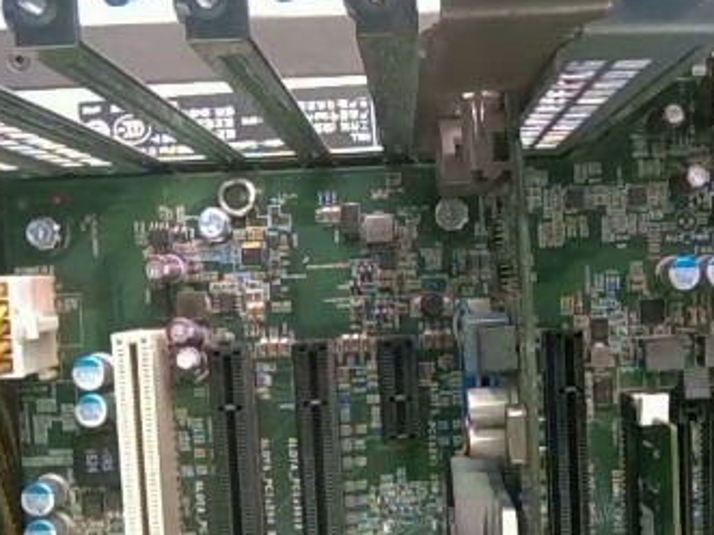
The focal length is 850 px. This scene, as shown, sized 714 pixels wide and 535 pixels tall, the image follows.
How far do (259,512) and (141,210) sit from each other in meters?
0.080

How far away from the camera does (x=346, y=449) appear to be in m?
0.212

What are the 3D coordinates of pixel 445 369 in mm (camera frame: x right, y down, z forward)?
(22, 26, 211)

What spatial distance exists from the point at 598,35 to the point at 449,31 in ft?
0.061

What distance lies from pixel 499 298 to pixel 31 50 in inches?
5.09

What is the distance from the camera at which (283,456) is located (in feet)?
0.698

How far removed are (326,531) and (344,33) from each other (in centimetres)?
13.8

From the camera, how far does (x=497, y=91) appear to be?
0.439 feet

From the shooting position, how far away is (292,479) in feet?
0.697

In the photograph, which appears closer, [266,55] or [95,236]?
[266,55]

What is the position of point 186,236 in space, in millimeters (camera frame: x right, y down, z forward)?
(-41, -7, 216)

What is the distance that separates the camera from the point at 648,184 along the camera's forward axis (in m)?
0.208

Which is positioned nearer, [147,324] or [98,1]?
[98,1]

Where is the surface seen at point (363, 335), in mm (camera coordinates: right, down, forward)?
(2, 17, 213)

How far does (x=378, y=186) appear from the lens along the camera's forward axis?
0.701ft

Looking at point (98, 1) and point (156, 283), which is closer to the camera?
point (98, 1)

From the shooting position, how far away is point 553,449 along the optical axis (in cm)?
20.6

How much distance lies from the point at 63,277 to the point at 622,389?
0.141m

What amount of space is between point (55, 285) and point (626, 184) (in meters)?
0.144

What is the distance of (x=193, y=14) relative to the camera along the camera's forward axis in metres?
0.106

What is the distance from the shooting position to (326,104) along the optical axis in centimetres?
15.4
